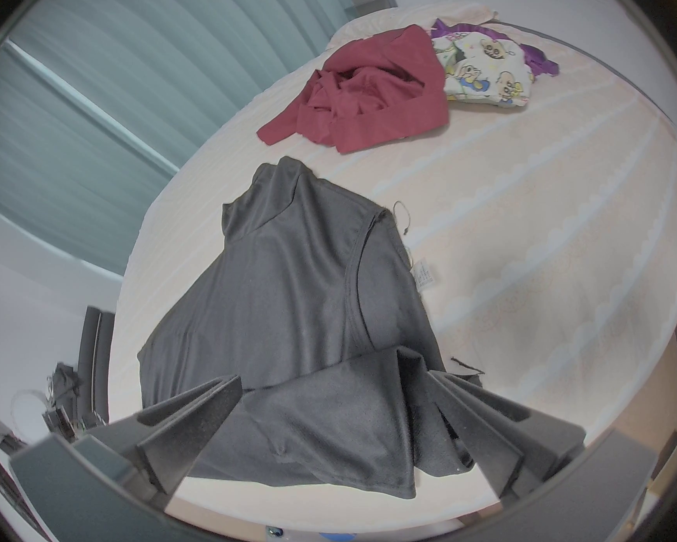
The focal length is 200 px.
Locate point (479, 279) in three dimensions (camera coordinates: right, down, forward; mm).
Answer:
(115, 6, 146)

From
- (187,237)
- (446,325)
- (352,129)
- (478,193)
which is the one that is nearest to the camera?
(446,325)

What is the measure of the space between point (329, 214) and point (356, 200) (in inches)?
1.37

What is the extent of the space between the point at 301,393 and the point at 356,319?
0.277 feet

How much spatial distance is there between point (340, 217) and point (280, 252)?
0.083 meters

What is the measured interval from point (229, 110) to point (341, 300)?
1.576 metres

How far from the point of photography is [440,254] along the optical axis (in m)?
0.167

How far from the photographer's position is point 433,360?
0.429ft

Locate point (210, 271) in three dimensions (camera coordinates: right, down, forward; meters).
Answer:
(-0.213, -0.001, 0.298)

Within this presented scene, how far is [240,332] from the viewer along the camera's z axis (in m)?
0.221

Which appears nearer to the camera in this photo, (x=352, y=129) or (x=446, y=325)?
(x=446, y=325)

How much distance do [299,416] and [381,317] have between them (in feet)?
0.380

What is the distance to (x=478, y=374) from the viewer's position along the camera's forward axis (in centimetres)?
12.1

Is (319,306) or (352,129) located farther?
(352,129)

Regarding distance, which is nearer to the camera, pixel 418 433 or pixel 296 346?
pixel 418 433

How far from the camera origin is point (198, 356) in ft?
0.789

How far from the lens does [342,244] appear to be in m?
0.209

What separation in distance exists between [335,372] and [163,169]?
1.852 m

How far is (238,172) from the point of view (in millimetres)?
424

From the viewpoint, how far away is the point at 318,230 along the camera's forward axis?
22.0cm

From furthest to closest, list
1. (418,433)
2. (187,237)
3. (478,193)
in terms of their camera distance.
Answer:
(187,237) > (478,193) > (418,433)

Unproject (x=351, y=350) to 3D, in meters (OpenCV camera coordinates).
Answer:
(0.012, 0.067, 0.163)

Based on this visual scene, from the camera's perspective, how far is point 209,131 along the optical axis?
108.3cm
